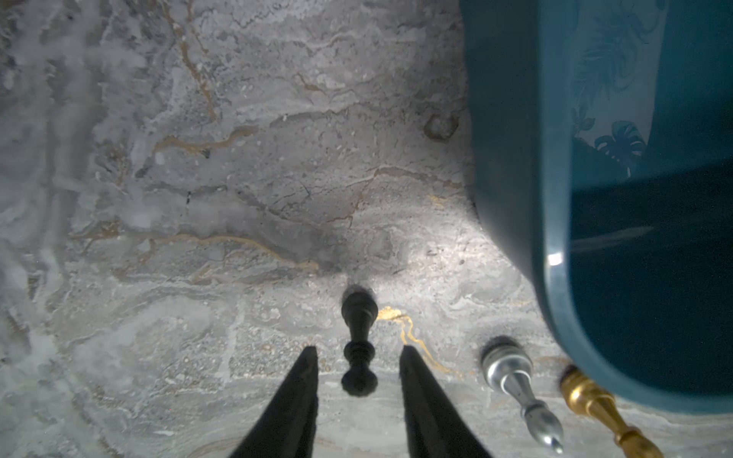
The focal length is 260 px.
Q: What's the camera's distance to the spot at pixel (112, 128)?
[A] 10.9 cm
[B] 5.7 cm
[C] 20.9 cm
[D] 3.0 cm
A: A
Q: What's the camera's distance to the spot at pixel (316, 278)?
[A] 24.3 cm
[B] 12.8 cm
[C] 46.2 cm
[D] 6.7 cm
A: B
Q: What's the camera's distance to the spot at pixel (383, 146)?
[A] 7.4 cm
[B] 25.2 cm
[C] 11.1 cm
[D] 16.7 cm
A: C
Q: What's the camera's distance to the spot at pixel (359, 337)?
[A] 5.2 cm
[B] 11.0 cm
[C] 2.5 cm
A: B
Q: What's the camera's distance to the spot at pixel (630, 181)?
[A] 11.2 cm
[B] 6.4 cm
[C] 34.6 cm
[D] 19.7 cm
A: A
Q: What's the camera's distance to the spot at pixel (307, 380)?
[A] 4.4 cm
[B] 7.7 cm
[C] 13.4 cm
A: B
